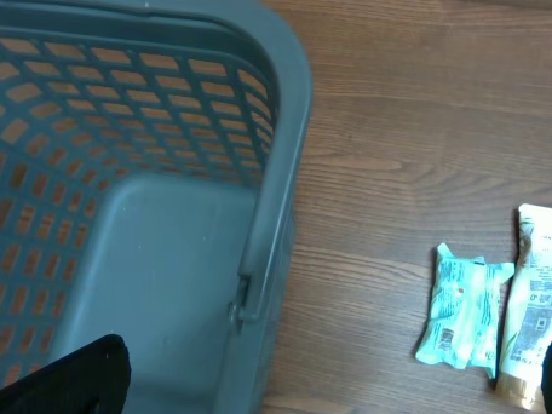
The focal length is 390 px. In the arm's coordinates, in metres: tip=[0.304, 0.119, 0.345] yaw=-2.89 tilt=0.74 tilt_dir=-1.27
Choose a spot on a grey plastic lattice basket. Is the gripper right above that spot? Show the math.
Grey plastic lattice basket: pixel (126, 107)
Going straight down, the gripper lands at: (343, 339)
Gap right in the image ~ -0.179 m
Gap up in the image ~ 0.186 m
Image right, in the arm's axes = (cos(yaw), sin(yaw)) = (cos(-2.89), sin(-2.89)) = (-0.969, -0.249)
Image up, in the arm's axes = (-sin(yaw), cos(yaw)) = (0.249, -0.969)
Move = gap right * image right + gap up * image up = -0.179 * (-0.969, -0.249) + 0.186 * (0.249, -0.969) = (0.220, -0.136) m
Goal = tip + move = (0.304, 0.119) + (0.220, -0.136) = (0.524, -0.017) m
Distance to move = sqrt(0.220**2 + (-0.136)**2) = 0.259 m
Lined up (within 0.02 m)? 0.259 >= 0.02, so no
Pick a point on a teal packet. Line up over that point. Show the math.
Teal packet: pixel (459, 339)
Going straight down, the gripper lands at: (343, 339)
Gap right in the image ~ 0.119 m
Gap up in the image ~ 0.000 m
Image right, in the arm's axes = (cos(yaw), sin(yaw)) = (cos(-2.89), sin(-2.89)) = (-0.969, -0.249)
Image up, in the arm's axes = (-sin(yaw), cos(yaw)) = (0.249, -0.969)
Move = gap right * image right + gap up * image up = 0.119 * (-0.969, -0.249) + 0.000 * (0.249, -0.969) = (-0.115, -0.030) m
Goal = tip + move = (0.304, 0.119) + (-0.115, -0.030) = (0.189, 0.089) m
Distance to move = sqrt((-0.115)**2 + (-0.030)**2) = 0.119 m
Lined up to begin with (within 0.02 m)? 0.119 >= 0.02, so no
